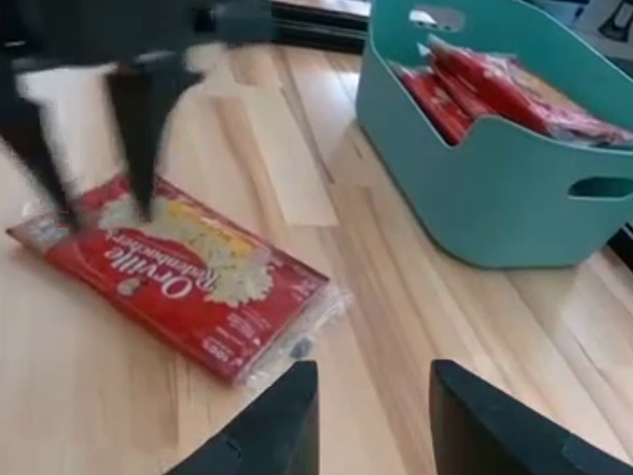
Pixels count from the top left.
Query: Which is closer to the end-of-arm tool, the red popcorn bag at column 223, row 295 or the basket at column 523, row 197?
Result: the red popcorn bag
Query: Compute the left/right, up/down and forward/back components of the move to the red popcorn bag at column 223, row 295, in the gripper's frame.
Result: left: 69 mm, down: 69 mm and forward: 214 mm
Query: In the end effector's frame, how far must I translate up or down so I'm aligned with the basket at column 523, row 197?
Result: down: 27 mm
